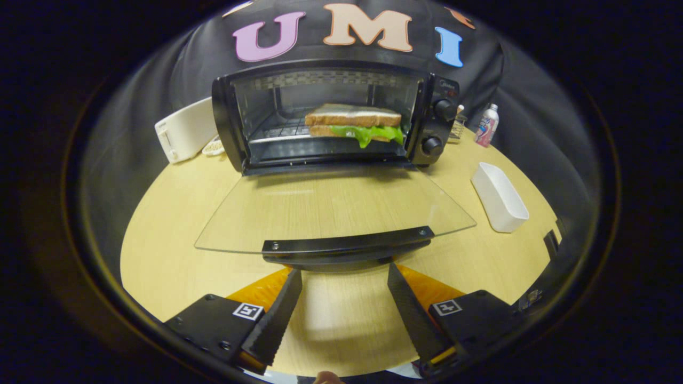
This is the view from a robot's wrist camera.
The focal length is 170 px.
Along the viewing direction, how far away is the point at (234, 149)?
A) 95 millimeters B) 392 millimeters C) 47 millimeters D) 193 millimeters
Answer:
D) 193 millimeters
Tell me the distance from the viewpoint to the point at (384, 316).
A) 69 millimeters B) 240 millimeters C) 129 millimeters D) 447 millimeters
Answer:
C) 129 millimeters
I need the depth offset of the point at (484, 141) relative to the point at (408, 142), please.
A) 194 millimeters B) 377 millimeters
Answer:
A) 194 millimeters
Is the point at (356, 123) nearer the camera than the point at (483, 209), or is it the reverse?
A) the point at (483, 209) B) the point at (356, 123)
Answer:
B) the point at (356, 123)
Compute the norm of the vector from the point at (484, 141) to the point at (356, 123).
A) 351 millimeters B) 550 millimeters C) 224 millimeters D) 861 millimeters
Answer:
B) 550 millimeters
